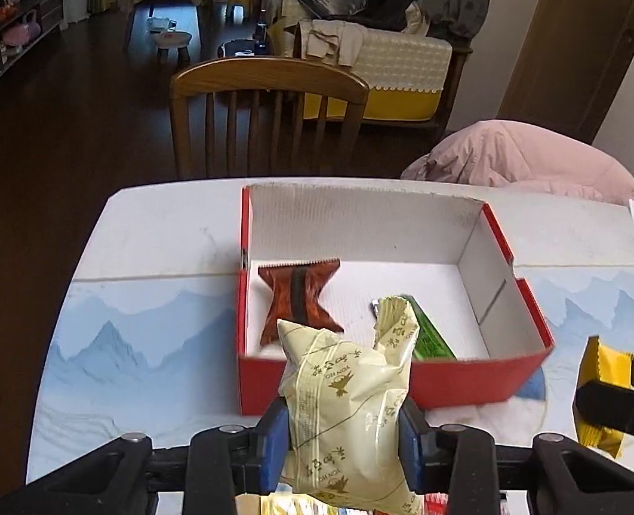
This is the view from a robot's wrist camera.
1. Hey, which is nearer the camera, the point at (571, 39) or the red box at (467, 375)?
the red box at (467, 375)
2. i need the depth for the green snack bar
about 17.8 inches
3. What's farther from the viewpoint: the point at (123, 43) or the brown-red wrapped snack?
the point at (123, 43)
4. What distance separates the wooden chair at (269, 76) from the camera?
about 37.9 inches
